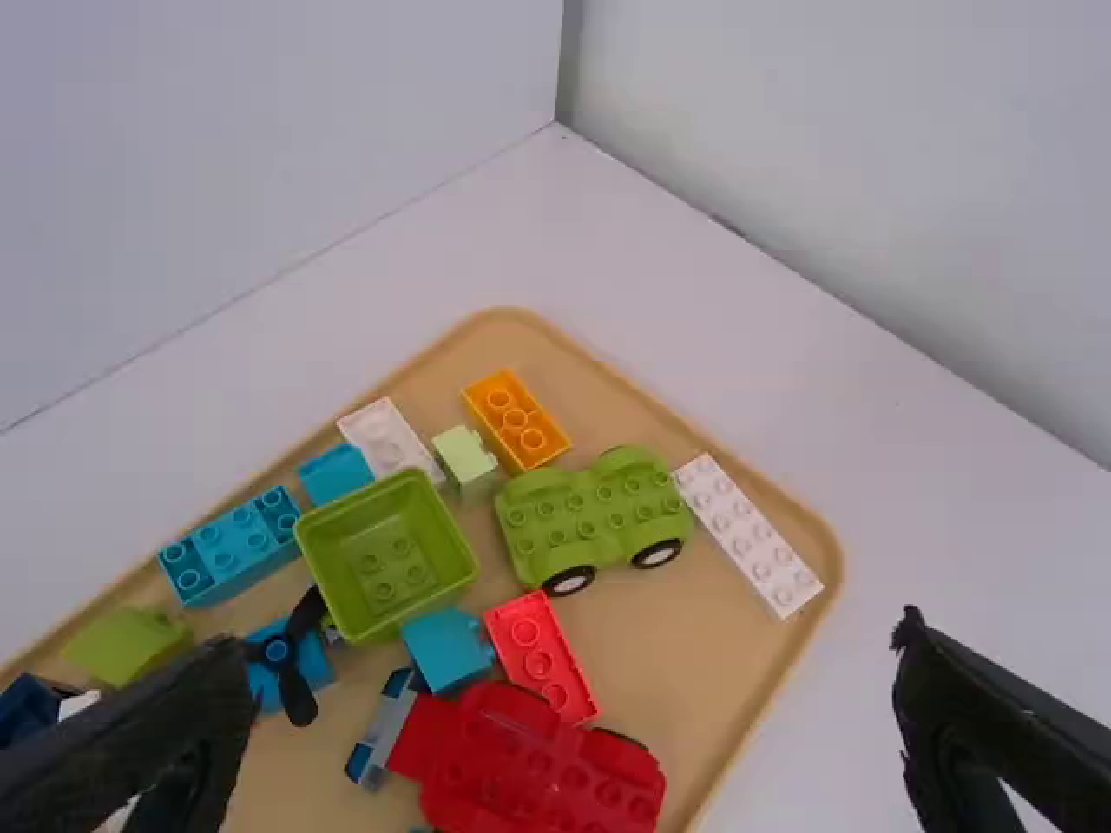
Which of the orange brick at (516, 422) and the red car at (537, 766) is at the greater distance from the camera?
the orange brick
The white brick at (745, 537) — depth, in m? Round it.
0.36 m
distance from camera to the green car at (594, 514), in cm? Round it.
35 cm
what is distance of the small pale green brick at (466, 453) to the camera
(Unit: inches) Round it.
14 in
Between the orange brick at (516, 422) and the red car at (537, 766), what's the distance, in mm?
176 mm
